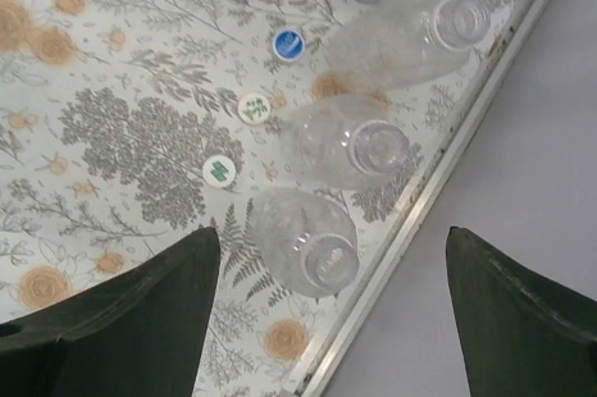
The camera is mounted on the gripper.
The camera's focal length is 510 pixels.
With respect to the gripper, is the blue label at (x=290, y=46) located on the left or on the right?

left

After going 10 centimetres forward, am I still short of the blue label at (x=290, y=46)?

yes

